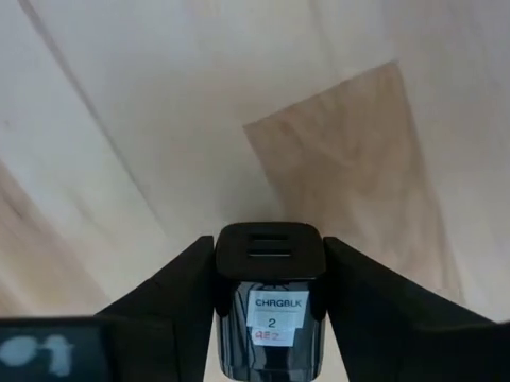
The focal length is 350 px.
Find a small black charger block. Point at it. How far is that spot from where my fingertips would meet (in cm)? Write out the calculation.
Where the fingertips would meet: at (272, 254), depth ≈ 11.0 cm
Small black charger block: at (270, 293), depth ≈ 8.5 cm
Ahead = object depth - fingertip depth = 8.5 - 11.0 = -2.5 cm
Right of the fingertips ≈ -0.3 cm
Down from the fingertips ≈ 0.5 cm
Distance = √(ahead² + right² + down²) = √((-2.5)² + (-0.3)² + 0.5²) = 2.6 cm
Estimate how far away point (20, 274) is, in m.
0.150
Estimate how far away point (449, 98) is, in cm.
9.3
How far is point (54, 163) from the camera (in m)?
0.121
